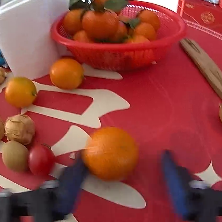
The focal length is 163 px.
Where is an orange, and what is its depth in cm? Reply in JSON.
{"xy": [110, 153], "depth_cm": 9.5}
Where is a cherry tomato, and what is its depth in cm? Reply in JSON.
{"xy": [41, 159], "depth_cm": 10.4}
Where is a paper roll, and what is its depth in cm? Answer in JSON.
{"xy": [26, 37], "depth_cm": 13.8}
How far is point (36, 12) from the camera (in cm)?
12.8
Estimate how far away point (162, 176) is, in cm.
11.5
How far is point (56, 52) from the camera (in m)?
0.181
